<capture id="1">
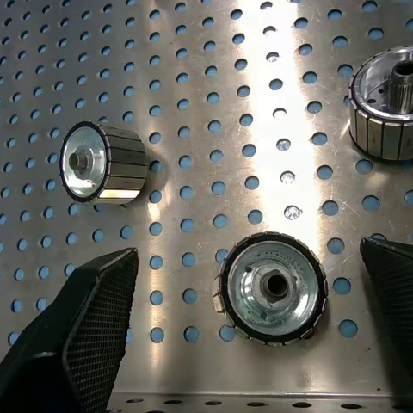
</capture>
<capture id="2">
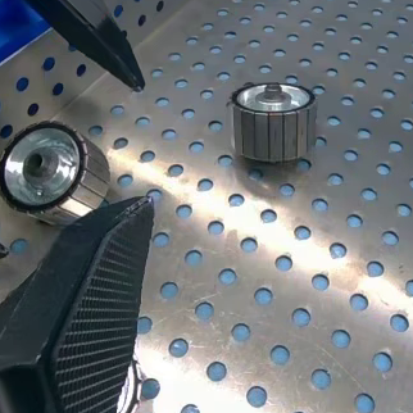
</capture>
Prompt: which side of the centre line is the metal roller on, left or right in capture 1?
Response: left

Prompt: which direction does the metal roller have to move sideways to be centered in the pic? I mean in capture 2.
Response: left

